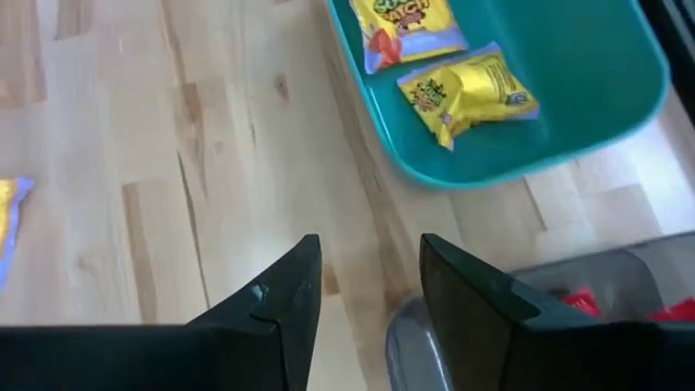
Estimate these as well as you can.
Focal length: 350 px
If I'm looking through this camera, how far away is pixel x=273, y=89?
About 25.9cm.
Camera distance of the teal bin at x=608, y=92?
About 19.5cm.
Is the grey bin at x=411, y=350 at a shallower depth than pixel x=632, y=92? Answer yes or no.
No.
What depth does the camera see pixel x=88, y=84 at?
About 26.2cm.
What's the depth to pixel x=320, y=110?
About 25.5cm.
Figure out whether pixel x=611, y=268 or pixel x=255, y=299 is nearer the camera.
Pixel x=255, y=299.
